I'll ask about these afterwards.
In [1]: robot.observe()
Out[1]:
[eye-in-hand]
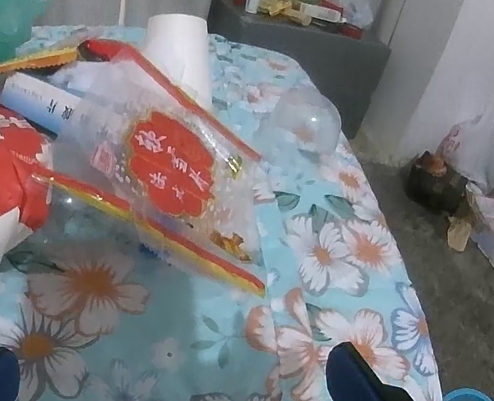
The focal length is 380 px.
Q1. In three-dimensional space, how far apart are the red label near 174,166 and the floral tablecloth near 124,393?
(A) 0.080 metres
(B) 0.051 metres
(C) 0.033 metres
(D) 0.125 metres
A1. D

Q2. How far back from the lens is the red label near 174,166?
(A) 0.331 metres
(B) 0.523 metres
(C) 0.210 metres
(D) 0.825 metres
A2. C

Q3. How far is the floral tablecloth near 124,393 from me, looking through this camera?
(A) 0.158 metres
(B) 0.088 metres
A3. A

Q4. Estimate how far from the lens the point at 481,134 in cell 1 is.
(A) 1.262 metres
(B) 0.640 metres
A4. A

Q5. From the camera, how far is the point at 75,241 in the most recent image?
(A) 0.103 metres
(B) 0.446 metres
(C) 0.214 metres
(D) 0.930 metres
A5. C

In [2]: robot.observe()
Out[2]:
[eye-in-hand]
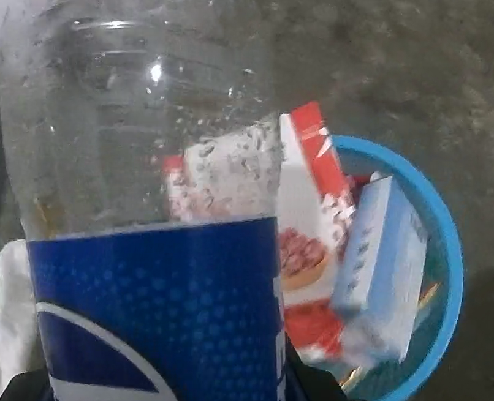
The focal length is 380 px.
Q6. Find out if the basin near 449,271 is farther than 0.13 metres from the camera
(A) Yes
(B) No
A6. A

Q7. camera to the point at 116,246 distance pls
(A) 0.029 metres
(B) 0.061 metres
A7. B

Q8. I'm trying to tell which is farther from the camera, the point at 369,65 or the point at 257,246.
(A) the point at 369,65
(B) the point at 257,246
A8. A

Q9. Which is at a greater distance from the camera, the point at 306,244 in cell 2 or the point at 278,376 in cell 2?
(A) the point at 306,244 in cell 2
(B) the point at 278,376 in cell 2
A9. A

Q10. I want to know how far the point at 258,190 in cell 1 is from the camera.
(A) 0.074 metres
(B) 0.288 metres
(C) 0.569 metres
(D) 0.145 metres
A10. B

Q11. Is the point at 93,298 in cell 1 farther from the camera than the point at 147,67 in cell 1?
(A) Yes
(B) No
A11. B

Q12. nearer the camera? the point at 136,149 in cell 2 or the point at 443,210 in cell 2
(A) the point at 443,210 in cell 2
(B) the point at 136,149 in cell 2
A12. B

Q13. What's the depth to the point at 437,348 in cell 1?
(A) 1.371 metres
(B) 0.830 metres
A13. B

